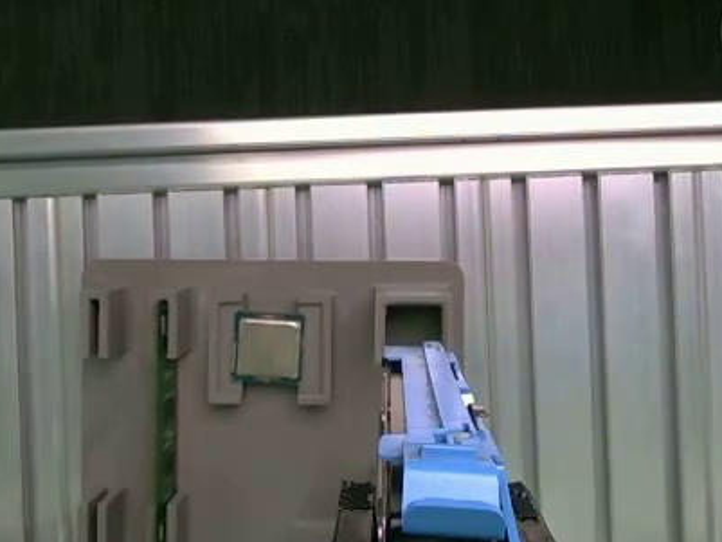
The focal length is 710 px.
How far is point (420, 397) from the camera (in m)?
0.193
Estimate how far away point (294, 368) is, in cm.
37.3
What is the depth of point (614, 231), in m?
0.396
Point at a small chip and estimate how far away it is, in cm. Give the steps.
Pixel: (270, 339)
Opposite edges: (265, 382), (269, 313)
Apparent size = √((269 − 265)² + (382 − 313)²) = 69 px
Physical size ≈ 3.6 cm
Depth = focal length × physical size / apparent size = 710 × 3.6 / 69 = 37.0 cm
